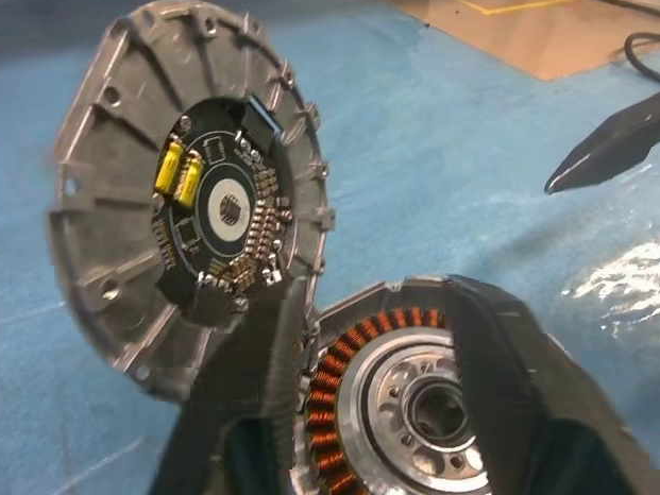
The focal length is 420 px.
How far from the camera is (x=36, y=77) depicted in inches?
11.46

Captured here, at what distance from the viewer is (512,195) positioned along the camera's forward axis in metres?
0.24

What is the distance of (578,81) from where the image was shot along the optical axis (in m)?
0.37

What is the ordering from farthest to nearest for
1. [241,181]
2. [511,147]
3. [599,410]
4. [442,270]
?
[511,147], [442,270], [241,181], [599,410]

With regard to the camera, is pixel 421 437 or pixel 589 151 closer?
pixel 421 437

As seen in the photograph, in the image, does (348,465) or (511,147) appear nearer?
(348,465)

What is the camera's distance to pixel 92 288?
67 millimetres

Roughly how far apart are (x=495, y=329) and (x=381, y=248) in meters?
0.13

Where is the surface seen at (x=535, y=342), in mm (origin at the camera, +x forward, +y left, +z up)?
(72, -35, -16)

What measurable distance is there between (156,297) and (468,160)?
0.759 feet

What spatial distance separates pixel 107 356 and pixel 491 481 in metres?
0.07

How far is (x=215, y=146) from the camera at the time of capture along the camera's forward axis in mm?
100

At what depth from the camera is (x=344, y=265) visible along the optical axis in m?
0.19

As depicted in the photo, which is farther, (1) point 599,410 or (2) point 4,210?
(2) point 4,210

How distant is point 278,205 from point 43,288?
11.8 centimetres

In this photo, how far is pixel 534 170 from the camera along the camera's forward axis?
10.47 inches

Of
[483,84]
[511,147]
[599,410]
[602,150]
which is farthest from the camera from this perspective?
[483,84]

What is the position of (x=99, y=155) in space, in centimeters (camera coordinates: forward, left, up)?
(6.9, 3.8, 1.5)

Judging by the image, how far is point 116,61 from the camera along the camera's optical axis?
0.07 meters

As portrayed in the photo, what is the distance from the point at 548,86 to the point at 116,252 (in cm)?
38.7

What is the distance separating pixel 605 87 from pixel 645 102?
0.25 m

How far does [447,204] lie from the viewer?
233 mm

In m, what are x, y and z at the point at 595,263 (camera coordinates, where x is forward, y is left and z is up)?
(0.211, -0.136, -0.008)
